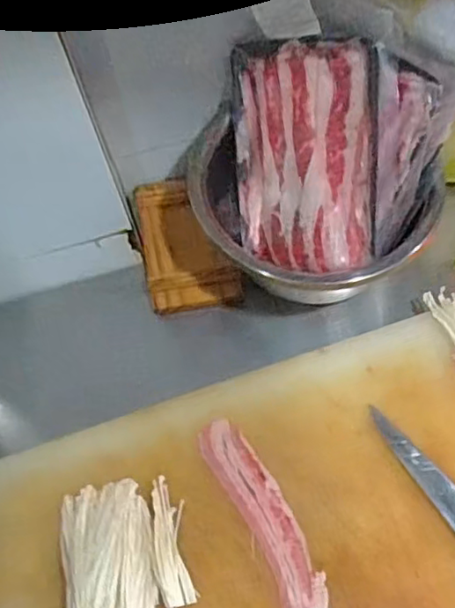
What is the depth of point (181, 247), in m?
0.695
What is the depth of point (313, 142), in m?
0.617
